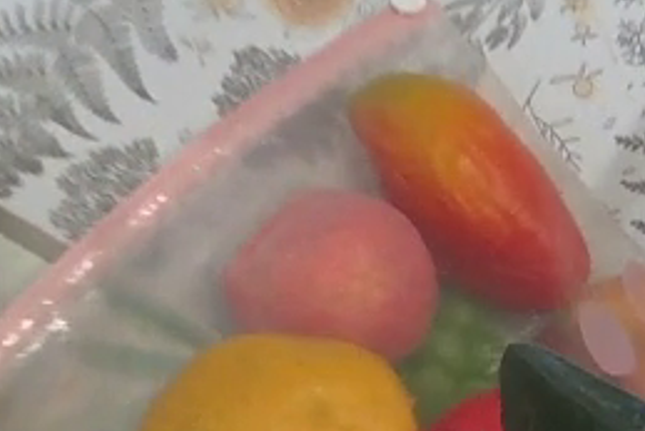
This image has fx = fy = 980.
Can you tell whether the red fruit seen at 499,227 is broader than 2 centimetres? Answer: yes
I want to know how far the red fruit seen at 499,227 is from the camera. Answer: ~35.6 centimetres
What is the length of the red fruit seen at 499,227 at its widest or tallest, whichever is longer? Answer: ~11.1 centimetres
